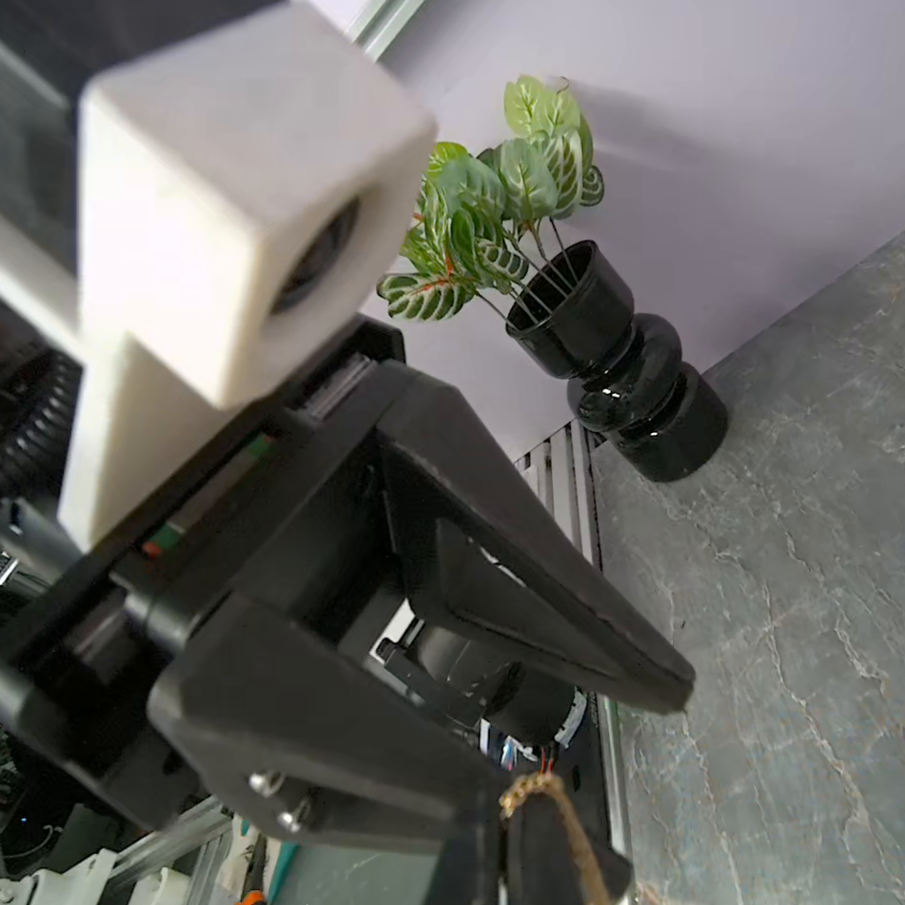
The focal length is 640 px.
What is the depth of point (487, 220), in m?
0.47
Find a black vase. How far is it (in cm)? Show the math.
Pixel: (639, 396)
Edge pixels: (539, 273), (703, 463)
Size in the image = sqrt((703 - 539)^2 + (463 - 273)^2) = 251 px
True size: about 19.3 cm
Distance = focal length * true size / size in the image = 640 * 19.3 / 251 = 49.2 cm
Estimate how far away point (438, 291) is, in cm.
45.4
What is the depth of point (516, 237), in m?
0.49
